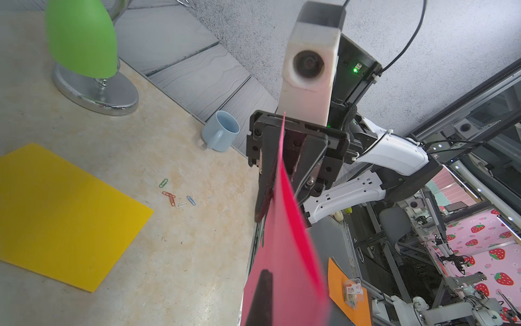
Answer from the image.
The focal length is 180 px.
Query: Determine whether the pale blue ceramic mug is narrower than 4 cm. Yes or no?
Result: no
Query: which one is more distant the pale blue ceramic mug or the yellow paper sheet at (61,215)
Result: the pale blue ceramic mug
